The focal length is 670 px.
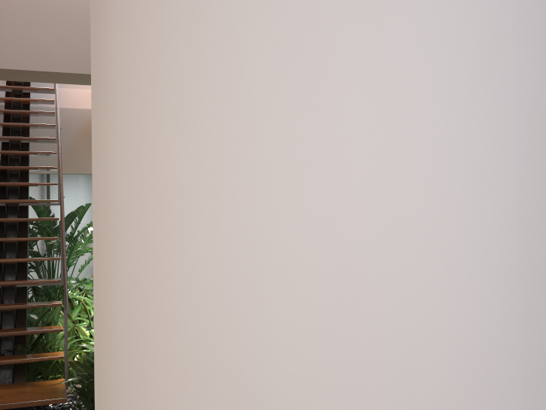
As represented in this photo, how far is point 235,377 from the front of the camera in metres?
0.32

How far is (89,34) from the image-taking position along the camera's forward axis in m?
4.36

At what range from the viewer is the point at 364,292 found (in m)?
0.31

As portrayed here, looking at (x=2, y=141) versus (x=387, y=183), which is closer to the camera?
(x=387, y=183)

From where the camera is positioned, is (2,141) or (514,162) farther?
(2,141)

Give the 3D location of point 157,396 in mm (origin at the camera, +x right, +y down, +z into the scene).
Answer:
(-60, 100, 350)

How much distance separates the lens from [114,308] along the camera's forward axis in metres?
0.38

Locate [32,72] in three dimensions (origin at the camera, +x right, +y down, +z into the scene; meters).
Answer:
(-1.52, -0.84, 4.29)

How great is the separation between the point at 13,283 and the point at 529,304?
535 centimetres

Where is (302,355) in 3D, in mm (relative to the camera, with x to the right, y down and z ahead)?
(14, 71, 313)

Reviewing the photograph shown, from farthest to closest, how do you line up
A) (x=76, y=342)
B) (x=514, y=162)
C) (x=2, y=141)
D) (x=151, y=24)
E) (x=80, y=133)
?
(x=80, y=133) → (x=2, y=141) → (x=76, y=342) → (x=151, y=24) → (x=514, y=162)

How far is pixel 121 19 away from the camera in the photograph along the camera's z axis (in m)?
0.37

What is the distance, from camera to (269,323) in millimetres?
319

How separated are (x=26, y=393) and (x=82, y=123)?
479 cm

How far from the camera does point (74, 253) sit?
7.14 m

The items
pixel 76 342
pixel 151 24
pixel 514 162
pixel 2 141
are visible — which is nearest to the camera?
pixel 514 162

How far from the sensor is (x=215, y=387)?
33 centimetres

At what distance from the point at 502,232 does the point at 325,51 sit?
0.13 meters

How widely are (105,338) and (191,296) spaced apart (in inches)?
3.6

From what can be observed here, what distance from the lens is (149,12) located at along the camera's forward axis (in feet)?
1.17

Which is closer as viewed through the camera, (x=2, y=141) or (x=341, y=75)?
(x=341, y=75)

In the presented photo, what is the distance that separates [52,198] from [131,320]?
27.8ft

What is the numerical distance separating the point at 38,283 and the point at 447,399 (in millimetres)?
5333
